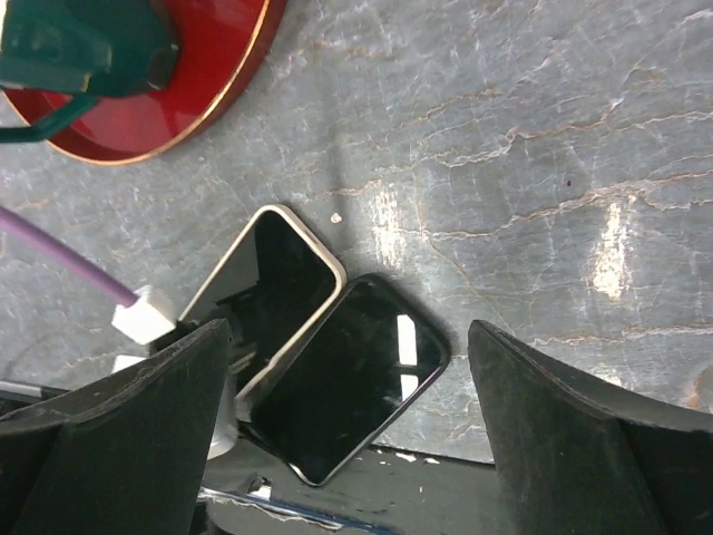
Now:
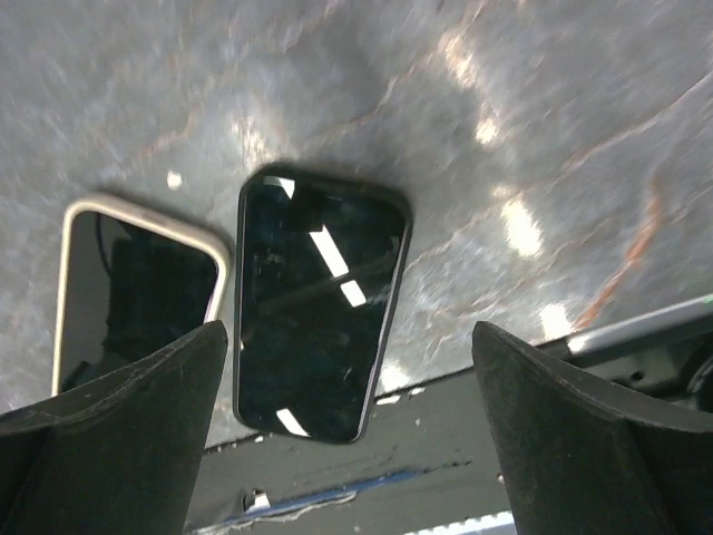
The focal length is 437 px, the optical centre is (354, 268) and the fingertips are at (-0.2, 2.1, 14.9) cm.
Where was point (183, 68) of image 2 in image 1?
[379, 154]
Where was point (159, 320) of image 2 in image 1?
[277, 305]
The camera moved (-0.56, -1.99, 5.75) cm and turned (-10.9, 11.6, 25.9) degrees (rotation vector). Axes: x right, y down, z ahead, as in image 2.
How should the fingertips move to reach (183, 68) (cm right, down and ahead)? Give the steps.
Same point in image 1: (379, 154)
Lens distortion: small, but there's too little parallax to triangulate reliably
Depth ≈ 17.3 cm
Right of the camera ≈ -6.9 cm
Down from the camera ≈ -8.0 cm
From the fingertips = (right, down, depth) − fingertips = (-6.9, -8.0, 17.3) − (-0.2, 2.1, 14.9) = (-6.7, -10.1, 2.4) cm
Would closing now pinch that exact spot? no
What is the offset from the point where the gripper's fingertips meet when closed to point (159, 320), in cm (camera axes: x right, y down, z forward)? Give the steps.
Same point in image 1: (277, 305)
Lens distortion: small
Corrected for the turn = (277, 305) rotated by (10.9, -11.6, -25.9) degrees = (191, 276)
Disparity in y = 276 − 320 = -44 px
Pixels from centre = 276 − 268 = 8 px
Depth = (focal length × move down − pixels from centre × move ahead) / disparity = (437 × (-1.99) − 8 × 5.75) / (-44) = (-869.63 − 46) / (-44) = -915.63 / (-44) = 20.8 cm
Right of the camera = (x − centre x) × depth / focal length = (159 − 354) × 20.8 / 437 = -9.3 cm
Down from the camera = (y − centre y) × depth / focal length = (320 − 268) × 20.8 / 437 = 2.5 cm
From the fingertips = (right, down, depth) − fingertips = (-9.3, 2.5, 20.8) − (-0.2, 2.1, 14.9) = (-9.1, 0.4, 5.9) cm
Would closing now pinch that exact spot? no
